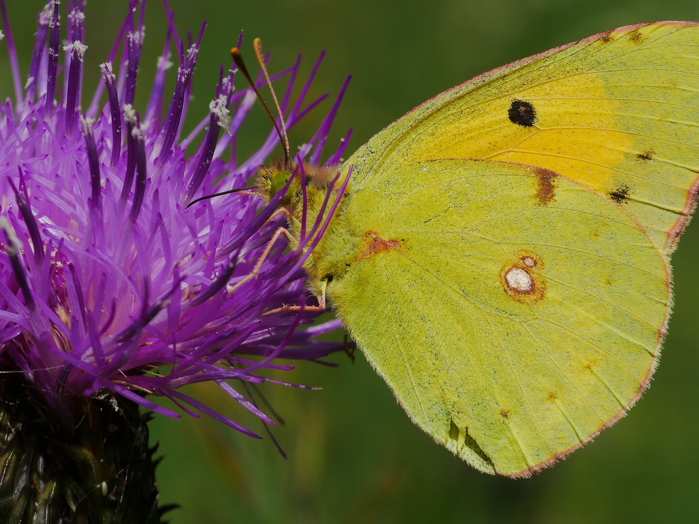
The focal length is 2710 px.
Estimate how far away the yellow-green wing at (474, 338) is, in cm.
16.6
